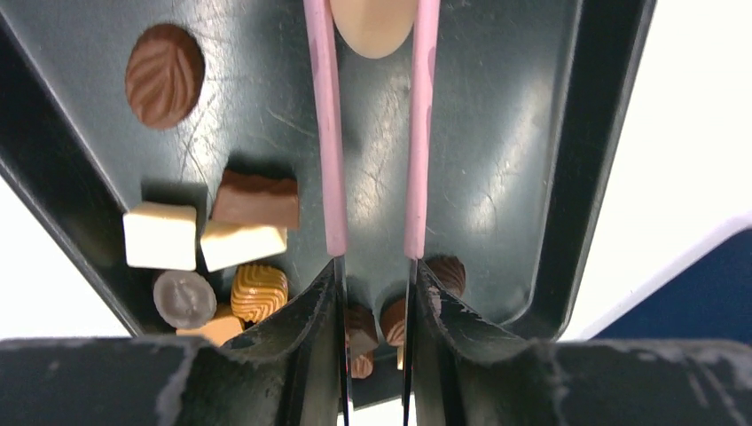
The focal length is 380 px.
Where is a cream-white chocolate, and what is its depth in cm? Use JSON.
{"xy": [158, 224], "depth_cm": 15.7}
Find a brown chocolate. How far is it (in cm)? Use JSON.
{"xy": [165, 62], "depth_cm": 12.7}
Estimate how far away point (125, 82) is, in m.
0.129
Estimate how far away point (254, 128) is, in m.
0.161
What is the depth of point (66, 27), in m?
0.128
